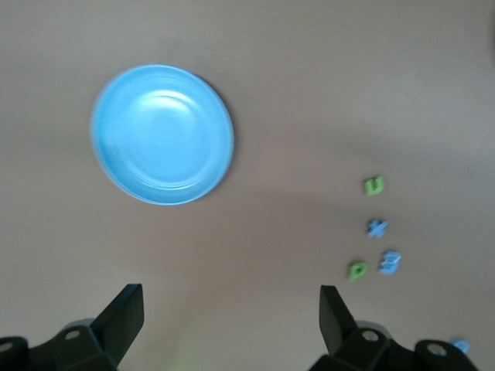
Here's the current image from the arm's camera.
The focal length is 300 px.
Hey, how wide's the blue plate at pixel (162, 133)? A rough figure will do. approximately 8 in
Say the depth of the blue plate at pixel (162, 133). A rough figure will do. approximately 18 in
